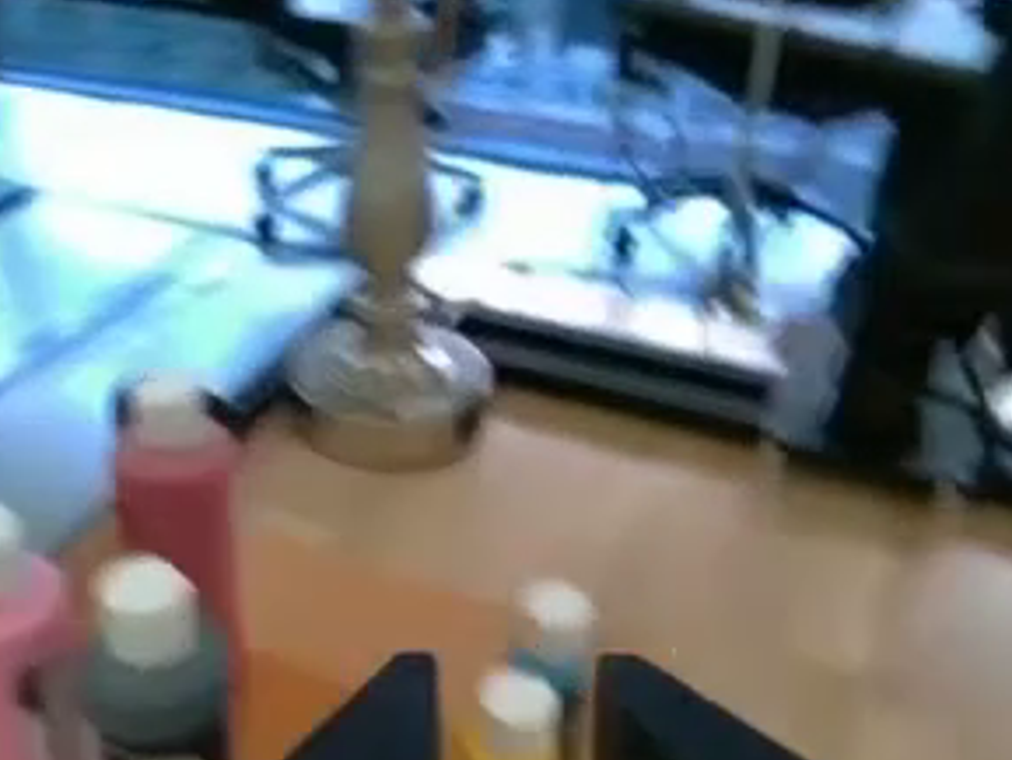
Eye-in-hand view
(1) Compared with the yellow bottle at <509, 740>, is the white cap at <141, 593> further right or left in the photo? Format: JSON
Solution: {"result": "left"}
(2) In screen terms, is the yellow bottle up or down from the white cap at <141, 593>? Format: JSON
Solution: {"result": "down"}
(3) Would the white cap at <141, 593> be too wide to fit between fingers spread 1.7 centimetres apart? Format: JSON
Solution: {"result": true}
